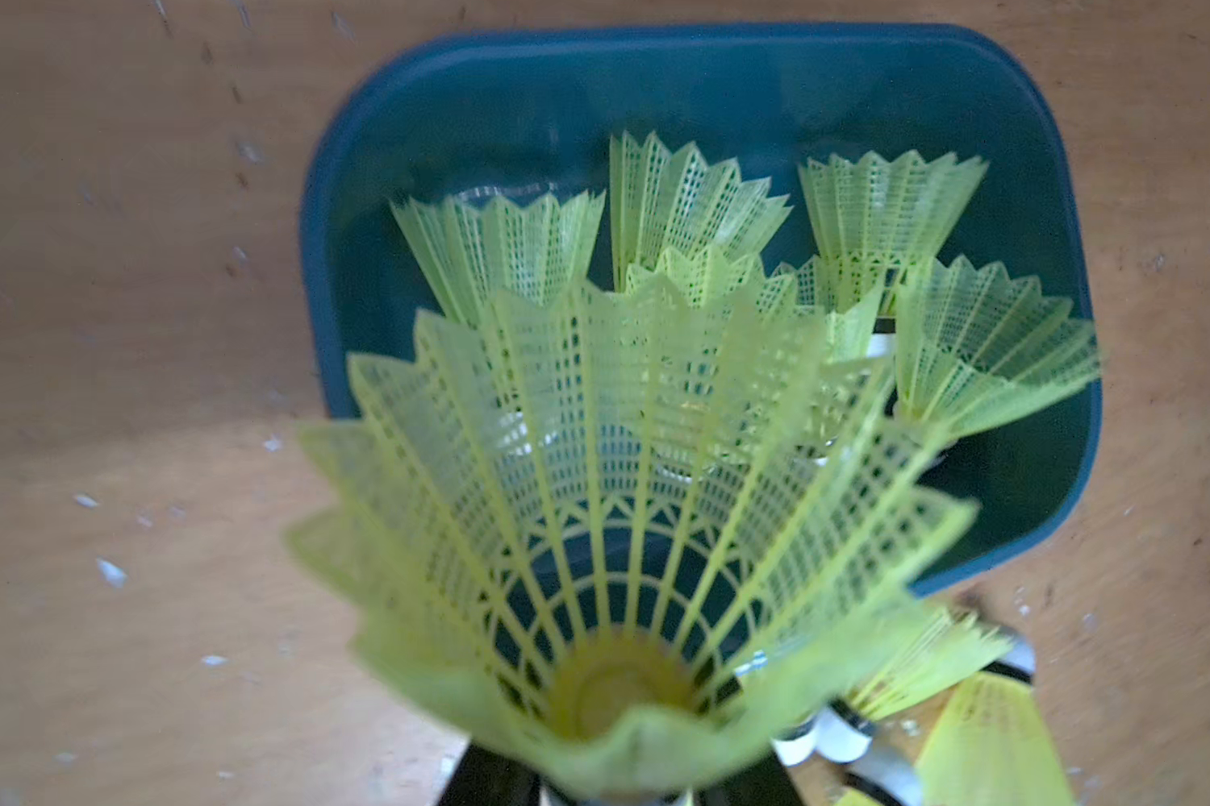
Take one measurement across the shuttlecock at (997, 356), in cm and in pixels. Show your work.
Physical span ≈ 5.2 cm
Edge pixels: (996, 425), (999, 263)
Span in pixels = √((999 - 996)² + (425 - 263)²) = 162 px
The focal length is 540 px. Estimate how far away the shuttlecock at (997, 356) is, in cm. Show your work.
Distance from the camera = focal length × physical span / span in pixels = 540 × 5.2 / 162 = 17.3 cm
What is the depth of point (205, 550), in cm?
16.8
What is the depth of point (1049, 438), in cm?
19.3
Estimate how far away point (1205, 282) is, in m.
0.318
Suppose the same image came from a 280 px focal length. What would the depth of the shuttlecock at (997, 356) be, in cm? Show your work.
Distance from the camera = focal length × physical span / span in pixels = 280 × 5.2 / 162 = 9.0 cm
